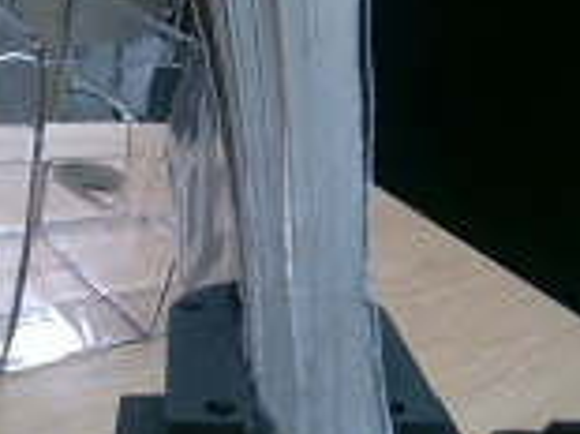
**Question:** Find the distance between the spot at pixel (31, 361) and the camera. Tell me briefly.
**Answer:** Close to 352 mm.

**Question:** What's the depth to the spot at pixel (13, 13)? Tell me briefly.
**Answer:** I'd say 393 mm.

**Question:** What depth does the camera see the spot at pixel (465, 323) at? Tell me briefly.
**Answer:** The depth is 526 mm.

